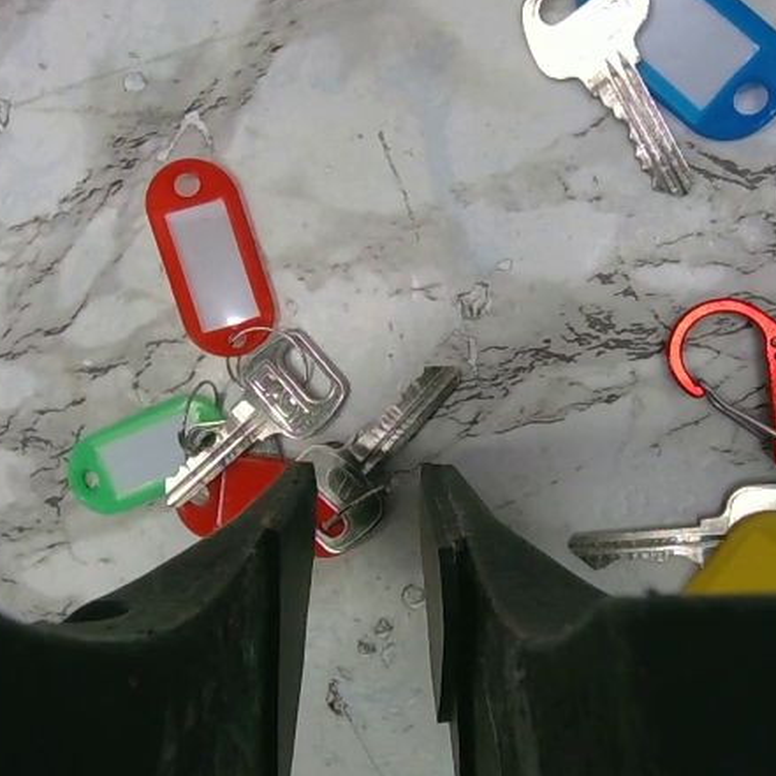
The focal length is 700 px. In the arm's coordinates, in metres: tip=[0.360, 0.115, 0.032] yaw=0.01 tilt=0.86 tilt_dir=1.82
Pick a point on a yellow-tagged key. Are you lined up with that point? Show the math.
Yellow-tagged key: at (748, 555)
Going straight down, the gripper lands at: (388, 463)
Offset right in the image ≈ 0.080 m
Offset up in the image ≈ -0.017 m
Image right, in the arm's axes = (cos(yaw), sin(yaw)) = (cos(0.01), sin(0.01)) = (1.000, 0.010)
Image up, in the arm's axes = (-sin(yaw), cos(yaw)) = (-0.010, 1.000)
Move = offset right * image right + offset up * image up = 0.080 * (1.000, 0.010) + (-0.017) * (-0.010, 1.000) = (0.080, -0.016) m
Target = tip + move = (0.360, 0.115) + (0.080, -0.016) = (0.440, 0.099) m
Length of the move = sqrt(0.080^2 + (-0.016)^2) = 0.082 m
Lined up (within 0.02 m)? 0.082 >= 0.02, so no
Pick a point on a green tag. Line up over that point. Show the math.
Green tag: at (131, 463)
Going straight down, the gripper lands at: (388, 463)
Offset right in the image ≈ -0.068 m
Offset up in the image ≈ -0.002 m
Image right, in the arm's axes = (cos(yaw), sin(yaw)) = (cos(0.01), sin(0.01)) = (1.000, 0.010)
Image up, in the arm's axes = (-sin(yaw), cos(yaw)) = (-0.010, 1.000)
Move = offset right * image right + offset up * image up = -0.068 * (1.000, 0.010) + (-0.002) * (-0.010, 1.000) = (-0.068, -0.003) m
Target = tip + move = (0.360, 0.115) + (-0.068, -0.003) = (0.292, 0.112) m
Length of the move = sqrt((-0.068)^2 + (-0.003)^2) = 0.068 m
Lined up to begin with (within 0.02 m)? 0.068 >= 0.02, so no
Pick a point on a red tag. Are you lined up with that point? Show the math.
Red tag: at (208, 254)
Going straight down, the gripper lands at: (388, 463)
Offset right in the image ≈ -0.042 m
Offset up in the image ≈ 0.050 m
Image right, in the arm's axes = (cos(yaw), sin(yaw)) = (cos(0.01), sin(0.01)) = (1.000, 0.010)
Image up, in the arm's axes = (-sin(yaw), cos(yaw)) = (-0.010, 1.000)
Move = offset right * image right + offset up * image up = -0.042 * (1.000, 0.010) + 0.050 * (-0.010, 1.000) = (-0.043, 0.050) m
Target = tip + move = (0.360, 0.115) + (-0.043, 0.050) = (0.317, 0.165) m
Length of the move = sqrt((-0.043)^2 + 0.050^2) = 0.066 m
Lined up (within 0.02 m)? 0.066 >= 0.02, so no
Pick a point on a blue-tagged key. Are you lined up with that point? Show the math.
Blue-tagged key: at (660, 43)
Going straight down, the gripper lands at: (388, 463)
Offset right in the image ≈ 0.060 m
Offset up in the image ≈ 0.088 m
Image right, in the arm's axes = (cos(yaw), sin(yaw)) = (cos(0.01), sin(0.01)) = (1.000, 0.010)
Image up, in the arm's axes = (-sin(yaw), cos(yaw)) = (-0.010, 1.000)
Move = offset right * image right + offset up * image up = 0.060 * (1.000, 0.010) + 0.088 * (-0.010, 1.000) = (0.059, 0.089) m
Target = tip + move = (0.360, 0.115) + (0.059, 0.089) = (0.419, 0.204) m
Length of the move = sqrt(0.059^2 + 0.089^2) = 0.107 m
Lined up (within 0.02 m)? 0.107 >= 0.02, so no
